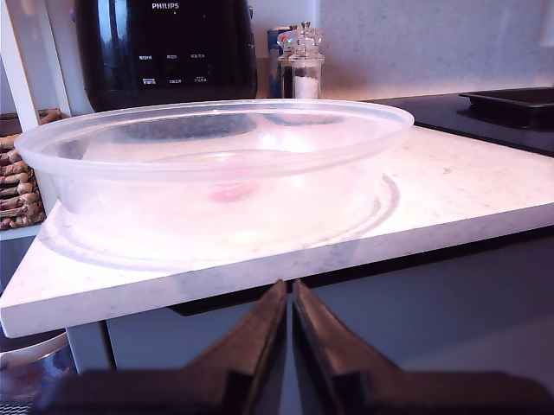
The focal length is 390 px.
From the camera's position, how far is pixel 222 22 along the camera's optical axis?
0.531m

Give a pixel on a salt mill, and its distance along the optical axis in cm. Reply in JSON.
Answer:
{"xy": [303, 65], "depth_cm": 66.7}

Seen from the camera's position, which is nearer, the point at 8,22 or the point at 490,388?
the point at 490,388

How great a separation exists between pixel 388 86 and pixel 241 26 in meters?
0.591

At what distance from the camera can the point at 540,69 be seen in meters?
1.318

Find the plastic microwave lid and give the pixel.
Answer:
(217, 165)

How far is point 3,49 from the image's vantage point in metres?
0.480

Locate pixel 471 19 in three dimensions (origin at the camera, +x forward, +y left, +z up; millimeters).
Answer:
(1110, -531, 530)

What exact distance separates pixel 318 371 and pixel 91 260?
19.9 cm

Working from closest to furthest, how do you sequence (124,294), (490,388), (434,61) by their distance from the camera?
(490,388), (124,294), (434,61)

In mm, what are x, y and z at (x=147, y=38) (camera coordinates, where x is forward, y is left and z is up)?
(486, 165, 208)

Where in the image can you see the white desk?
(450, 185)

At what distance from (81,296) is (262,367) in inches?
6.30

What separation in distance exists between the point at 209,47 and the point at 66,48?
354mm

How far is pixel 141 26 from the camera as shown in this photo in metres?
0.482

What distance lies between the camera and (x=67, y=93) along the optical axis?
73.5 cm

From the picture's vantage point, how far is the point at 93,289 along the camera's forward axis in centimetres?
21.0

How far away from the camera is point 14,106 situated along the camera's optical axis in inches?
28.28

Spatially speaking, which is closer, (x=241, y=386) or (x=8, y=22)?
(x=241, y=386)

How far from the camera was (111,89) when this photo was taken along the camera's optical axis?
1.626 feet
